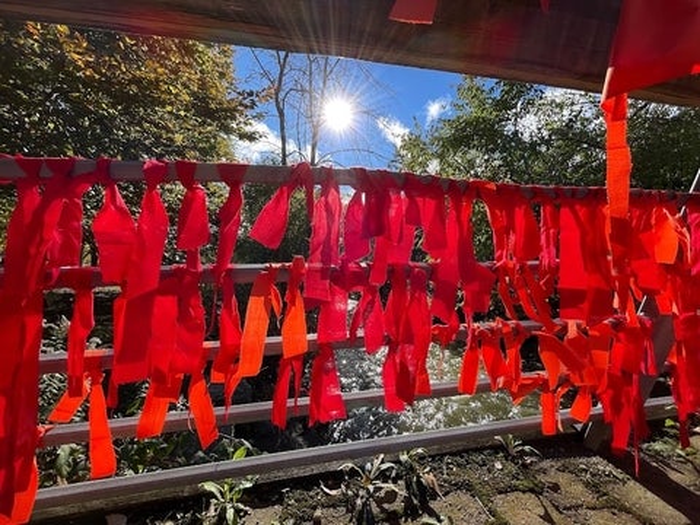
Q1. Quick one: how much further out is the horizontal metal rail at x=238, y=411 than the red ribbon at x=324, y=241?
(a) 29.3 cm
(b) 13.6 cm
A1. a

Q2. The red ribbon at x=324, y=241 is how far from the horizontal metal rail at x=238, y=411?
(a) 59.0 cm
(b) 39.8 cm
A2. a

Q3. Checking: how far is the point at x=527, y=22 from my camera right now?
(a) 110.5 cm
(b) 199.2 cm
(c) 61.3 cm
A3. a

